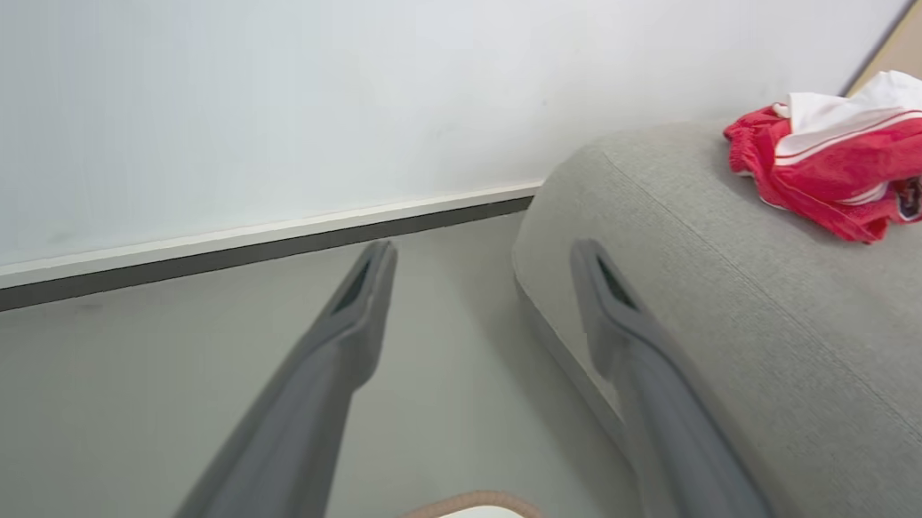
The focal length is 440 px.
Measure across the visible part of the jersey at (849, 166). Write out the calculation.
Physical span ≈ 15.8 cm
Endpoints: (816, 93), (881, 238)
Span in the image = √((881 - 816)² + (238 - 93)²) = 159 px
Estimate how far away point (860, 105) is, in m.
0.404
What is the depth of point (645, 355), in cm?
7.3
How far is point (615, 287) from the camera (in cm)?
8.9
